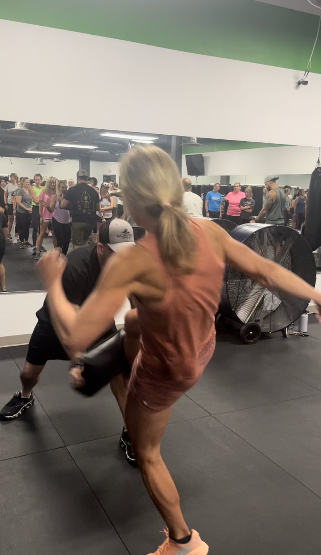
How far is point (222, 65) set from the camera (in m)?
4.44

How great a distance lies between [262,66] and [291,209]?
5.22 feet

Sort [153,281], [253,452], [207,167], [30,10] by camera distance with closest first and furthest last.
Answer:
1. [153,281]
2. [253,452]
3. [30,10]
4. [207,167]

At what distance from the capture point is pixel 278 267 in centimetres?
151

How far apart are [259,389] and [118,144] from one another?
2.46 m

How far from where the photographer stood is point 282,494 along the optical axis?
2.08 metres

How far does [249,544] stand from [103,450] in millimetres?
927

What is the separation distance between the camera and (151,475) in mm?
1477

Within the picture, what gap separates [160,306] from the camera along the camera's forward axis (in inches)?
50.4

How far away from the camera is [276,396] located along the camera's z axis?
312 cm

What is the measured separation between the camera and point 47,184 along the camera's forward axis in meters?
3.87

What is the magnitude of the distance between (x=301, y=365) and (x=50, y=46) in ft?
11.1

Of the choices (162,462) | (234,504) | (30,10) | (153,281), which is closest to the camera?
(153,281)

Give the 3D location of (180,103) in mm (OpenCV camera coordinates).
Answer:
(191, -1670, 4258)

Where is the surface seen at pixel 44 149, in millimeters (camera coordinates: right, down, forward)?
(-992, -1096, 3787)

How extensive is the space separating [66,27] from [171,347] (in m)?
3.38

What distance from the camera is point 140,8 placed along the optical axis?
4.05 meters

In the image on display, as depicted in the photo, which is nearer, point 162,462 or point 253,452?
point 162,462

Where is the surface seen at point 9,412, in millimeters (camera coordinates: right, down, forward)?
(-921, 825, 2703)

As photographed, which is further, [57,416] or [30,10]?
[30,10]

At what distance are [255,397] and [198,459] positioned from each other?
88 cm

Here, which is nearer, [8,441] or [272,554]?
[272,554]

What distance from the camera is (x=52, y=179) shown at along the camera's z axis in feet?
12.7
